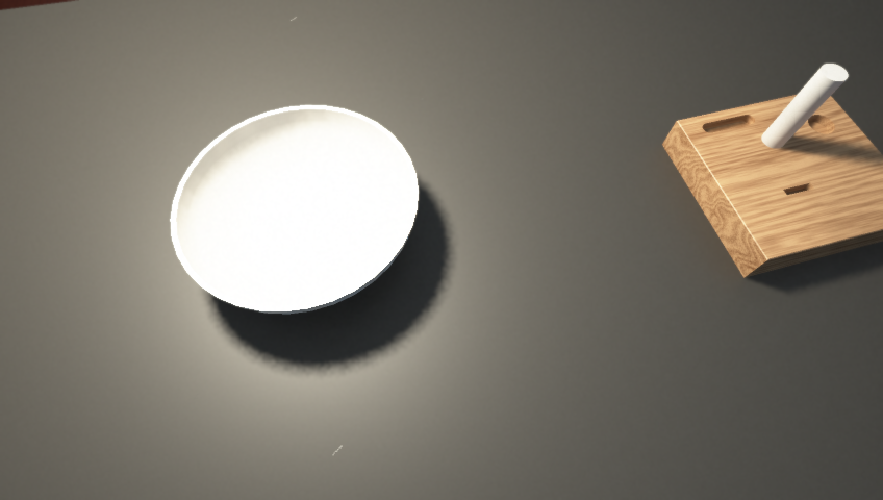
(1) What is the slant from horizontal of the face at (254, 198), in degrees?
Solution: 29 degrees
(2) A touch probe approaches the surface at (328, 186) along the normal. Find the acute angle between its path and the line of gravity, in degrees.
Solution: 0 degrees
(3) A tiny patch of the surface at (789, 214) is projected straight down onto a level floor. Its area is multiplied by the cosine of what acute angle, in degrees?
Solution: 0 degrees
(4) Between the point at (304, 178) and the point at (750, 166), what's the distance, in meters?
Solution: 0.28 metres
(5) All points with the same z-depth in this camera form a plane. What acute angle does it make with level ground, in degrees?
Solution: 28 degrees
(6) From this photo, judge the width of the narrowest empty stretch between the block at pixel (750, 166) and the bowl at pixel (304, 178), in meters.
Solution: 0.18 metres
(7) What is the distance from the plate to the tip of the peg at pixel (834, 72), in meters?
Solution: 0.05 metres
